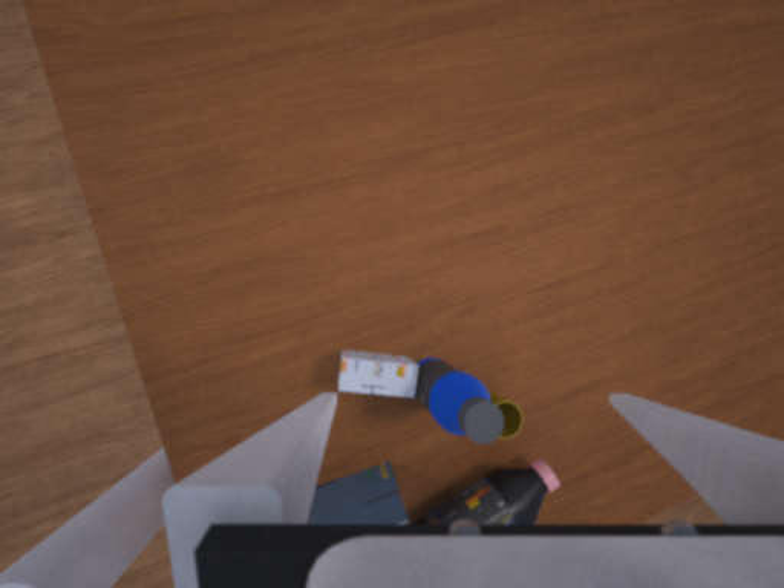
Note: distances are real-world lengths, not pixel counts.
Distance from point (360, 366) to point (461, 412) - 10.3 centimeters
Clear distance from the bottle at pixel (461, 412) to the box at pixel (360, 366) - 0.6 centimeters
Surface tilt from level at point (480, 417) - 0°
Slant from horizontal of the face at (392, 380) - 0°
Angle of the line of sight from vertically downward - 9°
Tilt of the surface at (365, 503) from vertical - 0°
